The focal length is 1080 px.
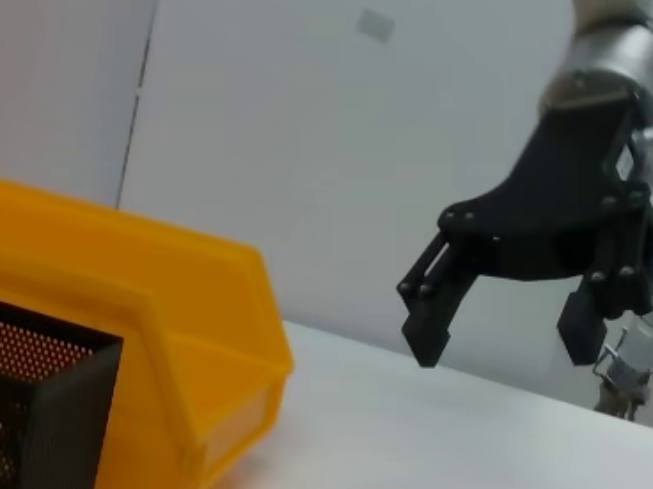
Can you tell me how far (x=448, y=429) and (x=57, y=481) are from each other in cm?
37.5

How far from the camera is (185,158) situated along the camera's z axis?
943mm

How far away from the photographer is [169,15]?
92.4cm

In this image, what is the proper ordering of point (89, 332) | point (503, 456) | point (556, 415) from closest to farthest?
point (89, 332) → point (503, 456) → point (556, 415)

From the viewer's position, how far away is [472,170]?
34.84 inches

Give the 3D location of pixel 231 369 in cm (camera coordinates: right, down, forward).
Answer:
(-5.3, 7.0, 61.0)

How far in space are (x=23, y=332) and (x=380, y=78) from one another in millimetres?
496

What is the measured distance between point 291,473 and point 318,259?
0.33 metres

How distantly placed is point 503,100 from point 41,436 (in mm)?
566

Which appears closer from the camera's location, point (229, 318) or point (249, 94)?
point (229, 318)

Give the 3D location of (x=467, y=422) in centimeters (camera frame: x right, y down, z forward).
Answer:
(9.9, 12.5, 77.0)

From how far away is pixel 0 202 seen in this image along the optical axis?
64.2cm

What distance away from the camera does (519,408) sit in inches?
32.44

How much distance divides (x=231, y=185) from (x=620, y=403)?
1.38 meters

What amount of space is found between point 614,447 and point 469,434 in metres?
0.11

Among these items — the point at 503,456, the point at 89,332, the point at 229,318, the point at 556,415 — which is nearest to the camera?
the point at 89,332

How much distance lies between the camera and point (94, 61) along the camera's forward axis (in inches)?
33.98

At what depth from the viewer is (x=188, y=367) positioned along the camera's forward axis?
615 millimetres

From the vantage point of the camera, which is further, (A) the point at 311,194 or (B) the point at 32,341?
(A) the point at 311,194

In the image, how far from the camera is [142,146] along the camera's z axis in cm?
95.0

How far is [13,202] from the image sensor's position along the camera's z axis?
64.0 cm

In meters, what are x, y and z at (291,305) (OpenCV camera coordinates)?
(-0.030, 0.053, 0.941)

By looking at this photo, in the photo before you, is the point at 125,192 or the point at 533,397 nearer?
the point at 533,397
